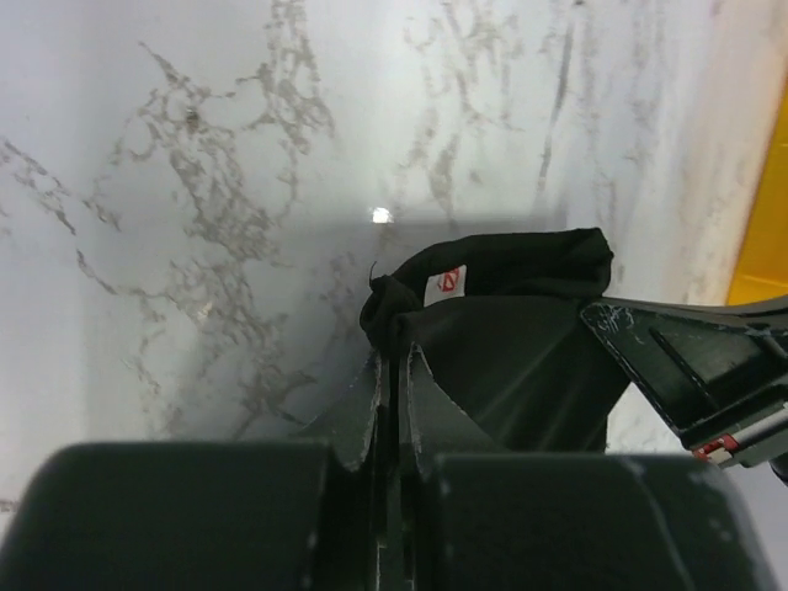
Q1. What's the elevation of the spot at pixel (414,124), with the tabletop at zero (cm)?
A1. Approximately 0.0 cm.

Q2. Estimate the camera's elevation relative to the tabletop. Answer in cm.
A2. Approximately 17.4 cm.

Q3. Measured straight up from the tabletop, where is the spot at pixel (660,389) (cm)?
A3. Approximately 7.7 cm.

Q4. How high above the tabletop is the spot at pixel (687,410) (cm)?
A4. Approximately 9.1 cm.

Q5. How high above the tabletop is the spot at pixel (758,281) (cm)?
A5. Approximately 2.5 cm.

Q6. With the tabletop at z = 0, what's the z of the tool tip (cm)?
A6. Approximately 6.5 cm.

